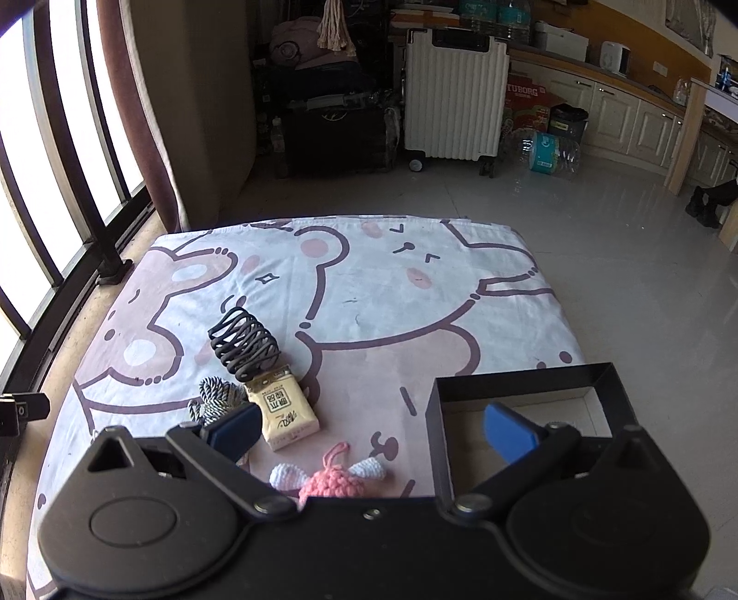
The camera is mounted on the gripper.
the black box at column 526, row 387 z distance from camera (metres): 0.32
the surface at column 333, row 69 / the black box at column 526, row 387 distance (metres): 1.13
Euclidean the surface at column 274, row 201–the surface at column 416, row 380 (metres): 0.87
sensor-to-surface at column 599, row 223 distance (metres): 0.98
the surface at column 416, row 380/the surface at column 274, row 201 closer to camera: surface at column 416, row 380
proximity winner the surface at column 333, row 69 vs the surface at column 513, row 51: surface at column 333, row 69
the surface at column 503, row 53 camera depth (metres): 0.82
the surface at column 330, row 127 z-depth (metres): 1.01
